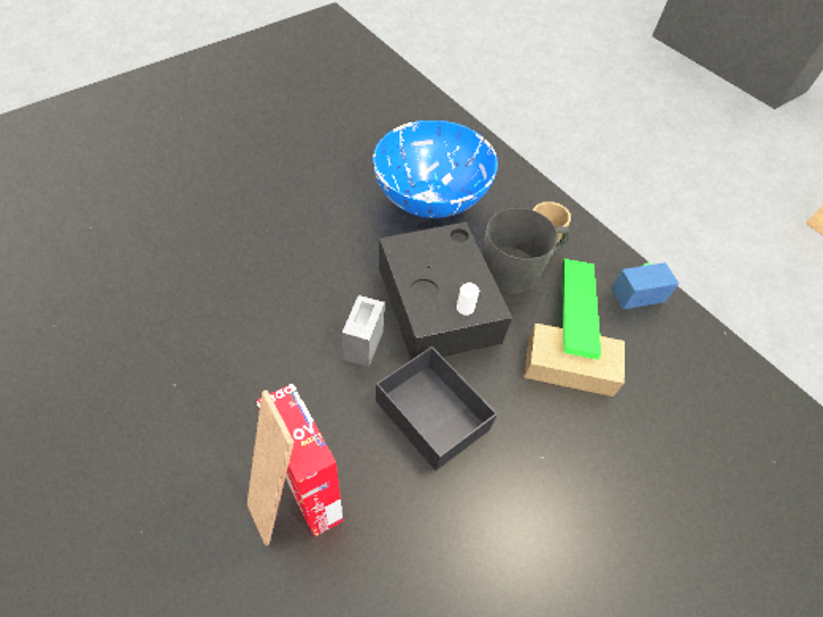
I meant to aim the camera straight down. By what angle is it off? 37 degrees.
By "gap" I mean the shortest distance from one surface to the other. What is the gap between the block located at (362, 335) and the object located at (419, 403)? 4.5cm.
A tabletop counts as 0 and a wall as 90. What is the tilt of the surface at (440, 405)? 0 degrees.
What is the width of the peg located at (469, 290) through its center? 2.3cm.
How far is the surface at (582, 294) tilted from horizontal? 14 degrees.
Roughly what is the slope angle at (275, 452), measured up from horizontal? 76 degrees.
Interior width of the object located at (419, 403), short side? 8.6cm.
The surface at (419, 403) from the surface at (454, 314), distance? 12.2cm.
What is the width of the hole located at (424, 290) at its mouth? 3.8cm.
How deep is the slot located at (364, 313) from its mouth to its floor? 1.5cm.
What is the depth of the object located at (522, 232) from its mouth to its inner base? 7.5cm.
